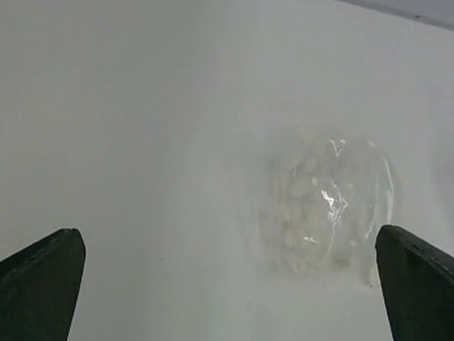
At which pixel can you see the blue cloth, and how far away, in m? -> This image doesn't seem to have a blue cloth in it.
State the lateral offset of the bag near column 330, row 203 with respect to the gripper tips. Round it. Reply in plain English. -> It comes to 0.10m to the right.
